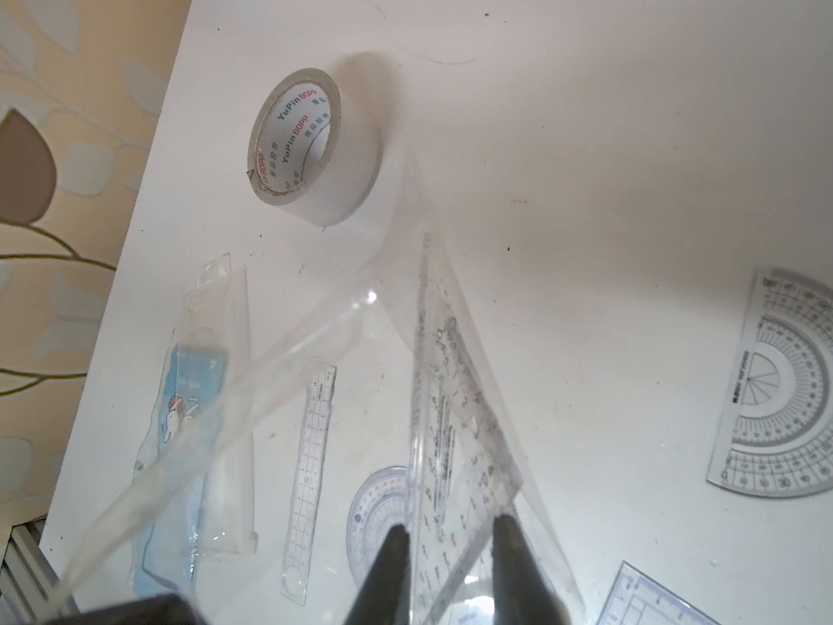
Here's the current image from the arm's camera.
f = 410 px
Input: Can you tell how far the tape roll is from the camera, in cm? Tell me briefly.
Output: About 27.6 cm from the camera.
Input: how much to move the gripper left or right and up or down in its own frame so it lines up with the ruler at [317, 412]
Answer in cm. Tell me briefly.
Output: Move 9.7 cm to the left and 11.3 cm down.
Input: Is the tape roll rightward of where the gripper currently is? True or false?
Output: False
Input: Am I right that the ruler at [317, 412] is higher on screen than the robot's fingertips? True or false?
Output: True.
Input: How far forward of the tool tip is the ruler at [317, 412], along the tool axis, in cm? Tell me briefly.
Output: Estimated 18.4 cm.
